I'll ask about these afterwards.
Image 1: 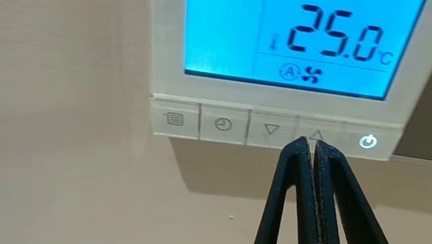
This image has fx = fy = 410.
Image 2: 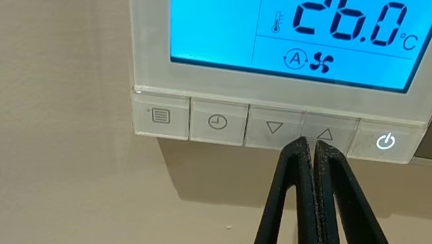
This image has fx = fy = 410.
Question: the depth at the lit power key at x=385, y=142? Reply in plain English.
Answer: Roughly 4.6 in.

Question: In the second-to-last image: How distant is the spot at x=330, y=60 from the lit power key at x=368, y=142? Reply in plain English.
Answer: I'd say 1.4 in.

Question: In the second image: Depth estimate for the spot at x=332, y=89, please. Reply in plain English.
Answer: The camera is 4.3 in from the spot at x=332, y=89.

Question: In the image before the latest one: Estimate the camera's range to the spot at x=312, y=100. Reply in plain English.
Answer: 5.2 in, roughly.

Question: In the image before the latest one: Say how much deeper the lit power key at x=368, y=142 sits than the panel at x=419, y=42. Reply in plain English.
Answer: Roughly 0.8 in farther from the camera.

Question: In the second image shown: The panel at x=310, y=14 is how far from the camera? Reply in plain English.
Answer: I'd say 3.9 in.

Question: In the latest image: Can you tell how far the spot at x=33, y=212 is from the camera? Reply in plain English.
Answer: Close to 6.9 in.

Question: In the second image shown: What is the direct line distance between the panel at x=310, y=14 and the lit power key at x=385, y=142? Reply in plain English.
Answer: Looks like 1.8 in.

